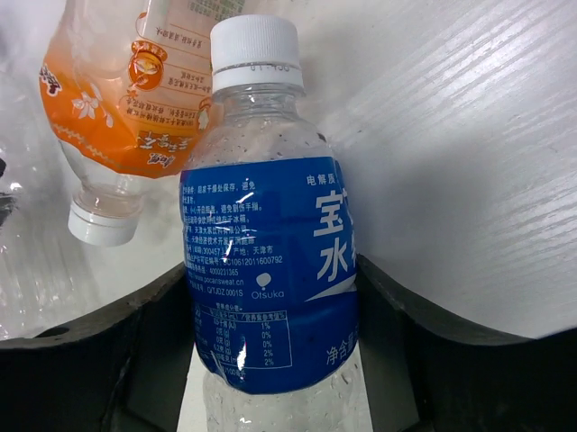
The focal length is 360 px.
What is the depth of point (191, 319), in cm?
12.5
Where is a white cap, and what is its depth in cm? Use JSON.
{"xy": [253, 47], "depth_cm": 10.9}
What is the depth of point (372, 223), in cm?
14.9
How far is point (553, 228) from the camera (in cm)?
12.3
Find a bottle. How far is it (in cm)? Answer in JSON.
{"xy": [271, 263], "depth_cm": 10.3}
